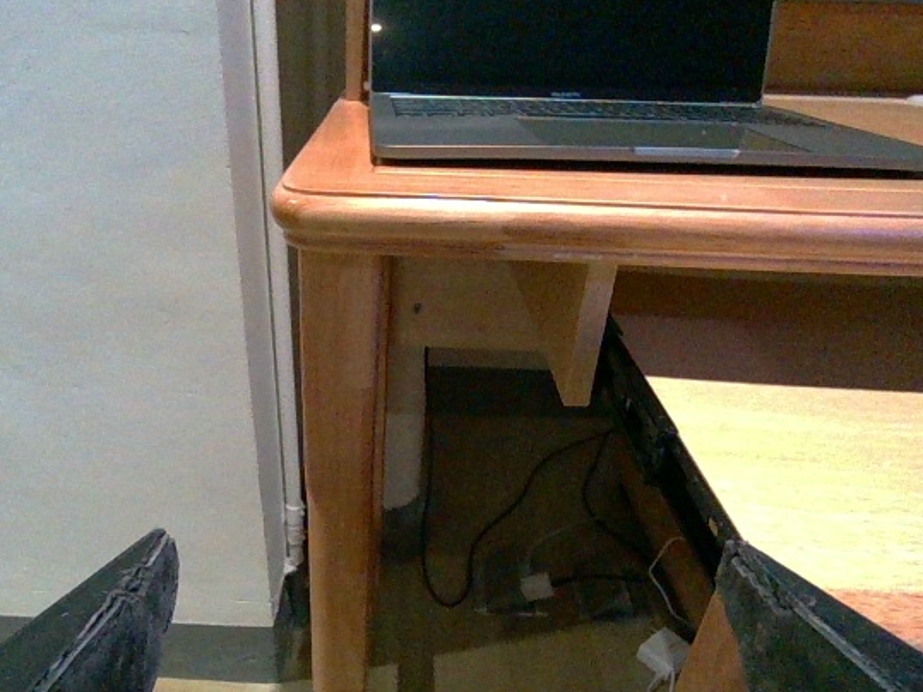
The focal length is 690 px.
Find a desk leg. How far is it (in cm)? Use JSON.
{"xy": [343, 288], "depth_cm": 31.4}
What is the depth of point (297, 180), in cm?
30.5
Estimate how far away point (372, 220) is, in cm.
28.7
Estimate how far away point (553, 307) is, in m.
0.363
